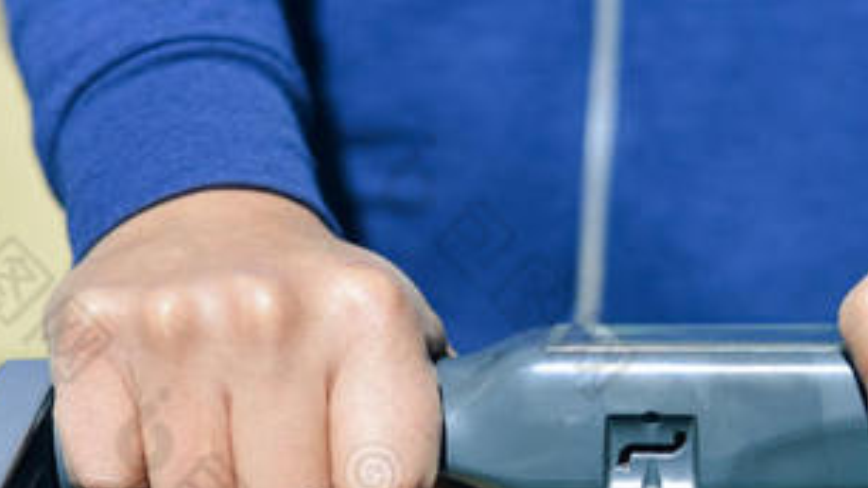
**How far is the sweater cuff at x=180, y=134 from where the picture was taken?
[1] 72.7 cm
[2] 7.1 cm
[3] 15.4 cm
[4] 33.4 cm**
1

**need distance the gray plastic handle at x=696, y=429 to the sweater cuff at x=180, y=134
[1] 8.3 cm
[2] 35.1 cm
[3] 17.1 cm
[4] 4.1 cm**
3

